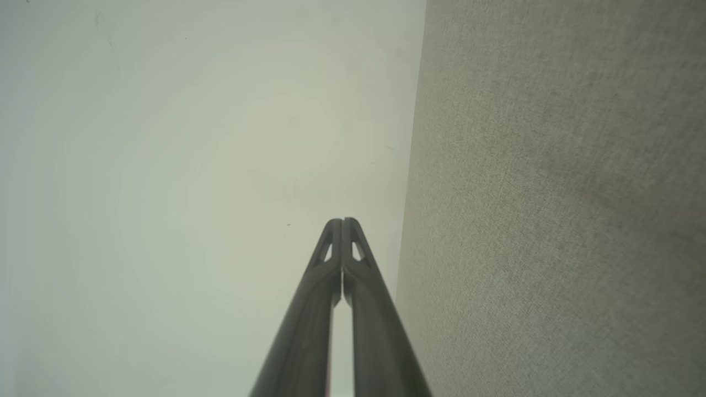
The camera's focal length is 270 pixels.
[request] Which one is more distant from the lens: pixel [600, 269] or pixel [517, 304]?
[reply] pixel [517, 304]
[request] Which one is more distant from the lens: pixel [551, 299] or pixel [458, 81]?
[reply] pixel [458, 81]
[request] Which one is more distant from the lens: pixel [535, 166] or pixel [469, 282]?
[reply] pixel [469, 282]
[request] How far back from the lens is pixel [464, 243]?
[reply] 25.5 centimetres
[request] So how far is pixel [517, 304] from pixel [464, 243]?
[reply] 7.7 centimetres
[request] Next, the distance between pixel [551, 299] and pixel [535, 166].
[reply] 8.1 centimetres
